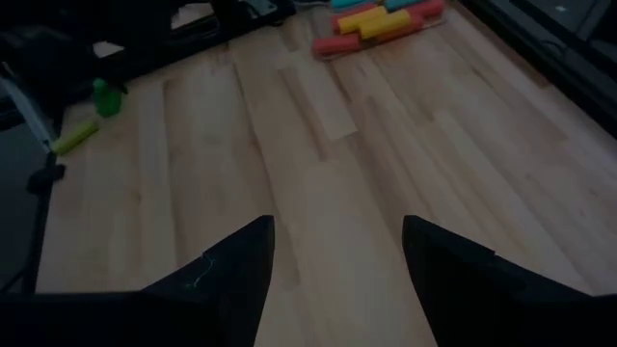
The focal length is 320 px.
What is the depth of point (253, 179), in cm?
42.1
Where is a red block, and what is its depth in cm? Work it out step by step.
Location: (343, 43)
Edges: (312, 48), (359, 41)
Apparent span = sqrt((359 - 312)^2 + (48 - 41)^2) = 48 px
Real span ≈ 7.5 cm
Depth = focal length * real span / apparent span = 320 * 7.5 / 48 = 50.0 cm
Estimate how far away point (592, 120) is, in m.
0.368
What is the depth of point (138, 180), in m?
0.461
